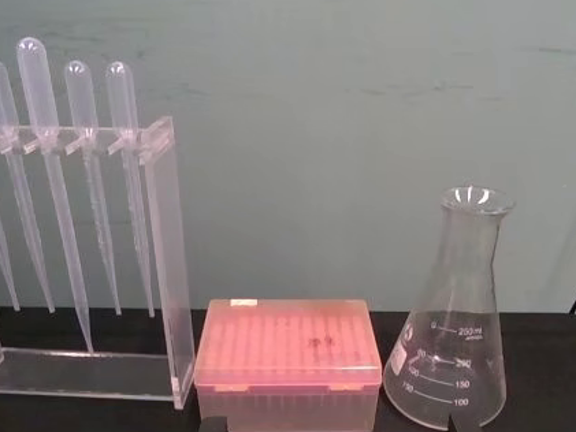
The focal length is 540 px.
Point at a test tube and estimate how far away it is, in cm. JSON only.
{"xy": [29, 51], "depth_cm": 27.4}
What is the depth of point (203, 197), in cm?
74.2
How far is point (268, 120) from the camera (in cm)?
69.6
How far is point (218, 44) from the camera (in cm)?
64.9
